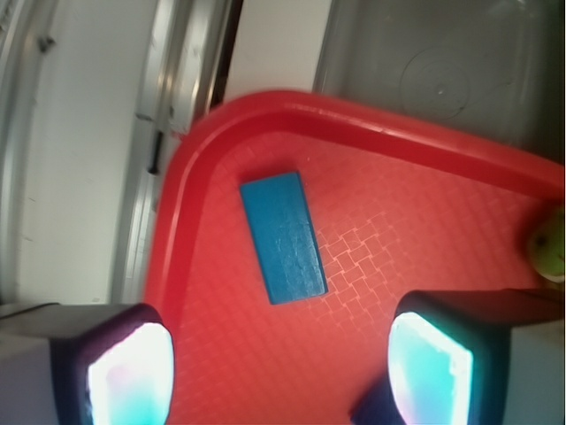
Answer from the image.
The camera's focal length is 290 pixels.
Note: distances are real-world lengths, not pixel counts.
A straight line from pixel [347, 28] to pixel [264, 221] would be 137 mm long.
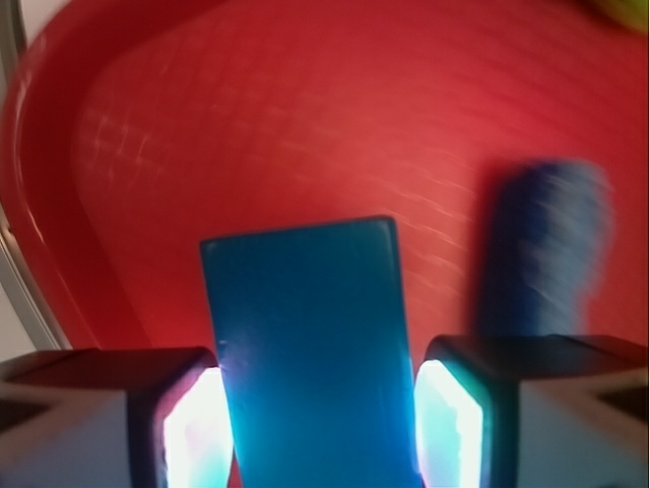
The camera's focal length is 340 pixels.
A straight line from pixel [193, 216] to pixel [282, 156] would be 47 mm long.
